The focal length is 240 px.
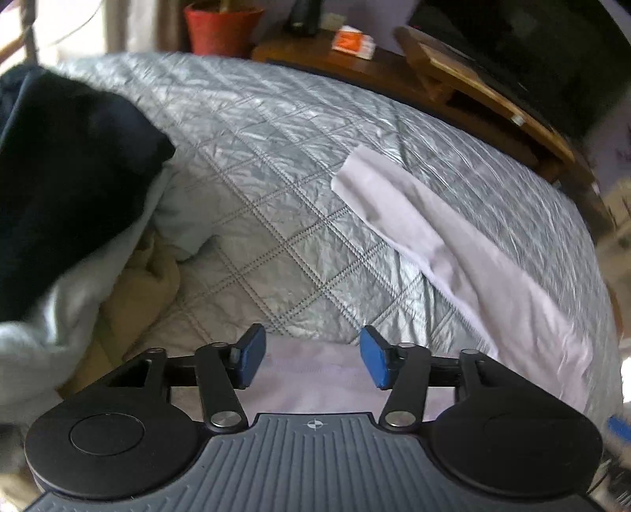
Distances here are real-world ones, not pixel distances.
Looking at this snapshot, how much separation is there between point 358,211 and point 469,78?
0.65 meters

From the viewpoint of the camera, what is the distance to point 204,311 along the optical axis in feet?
0.59

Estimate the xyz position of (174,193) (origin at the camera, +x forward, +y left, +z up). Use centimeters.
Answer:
(16.8, 10.2, 4.9)

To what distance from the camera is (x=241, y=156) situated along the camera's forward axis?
9.46 inches

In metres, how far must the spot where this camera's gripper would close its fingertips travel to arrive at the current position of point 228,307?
0.08

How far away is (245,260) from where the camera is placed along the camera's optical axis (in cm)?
20.2

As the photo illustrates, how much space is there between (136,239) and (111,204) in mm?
29

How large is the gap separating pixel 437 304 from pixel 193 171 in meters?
0.26

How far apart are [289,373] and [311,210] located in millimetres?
141

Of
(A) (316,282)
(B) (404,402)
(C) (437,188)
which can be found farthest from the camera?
(C) (437,188)

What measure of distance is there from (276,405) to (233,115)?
0.966 feet

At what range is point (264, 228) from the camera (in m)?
0.22

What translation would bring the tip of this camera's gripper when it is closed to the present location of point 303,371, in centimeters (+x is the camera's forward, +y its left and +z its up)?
(4.9, 0.7, -4.6)

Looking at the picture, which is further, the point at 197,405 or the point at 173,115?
the point at 173,115

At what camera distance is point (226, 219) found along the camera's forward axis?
211 mm

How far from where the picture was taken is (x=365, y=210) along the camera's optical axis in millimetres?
249

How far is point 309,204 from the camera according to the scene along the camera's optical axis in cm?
23.7

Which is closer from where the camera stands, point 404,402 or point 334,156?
point 404,402

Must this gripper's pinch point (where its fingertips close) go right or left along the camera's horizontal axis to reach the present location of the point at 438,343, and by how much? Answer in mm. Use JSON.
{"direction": "right", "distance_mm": 111}

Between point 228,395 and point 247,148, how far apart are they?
0.24m

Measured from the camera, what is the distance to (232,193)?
222 millimetres

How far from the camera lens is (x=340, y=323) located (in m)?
0.20

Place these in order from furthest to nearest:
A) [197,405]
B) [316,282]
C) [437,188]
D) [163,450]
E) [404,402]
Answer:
[437,188] → [316,282] → [197,405] → [404,402] → [163,450]

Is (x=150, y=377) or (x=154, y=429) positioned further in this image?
(x=150, y=377)

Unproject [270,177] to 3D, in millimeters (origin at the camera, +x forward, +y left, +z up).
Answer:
(239, 40, 80)

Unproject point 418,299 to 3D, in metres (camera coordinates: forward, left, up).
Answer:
(0.217, -0.093, -0.034)

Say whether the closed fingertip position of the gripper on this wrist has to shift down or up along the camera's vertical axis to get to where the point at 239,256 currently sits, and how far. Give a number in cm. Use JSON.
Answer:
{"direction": "up", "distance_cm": 3.8}
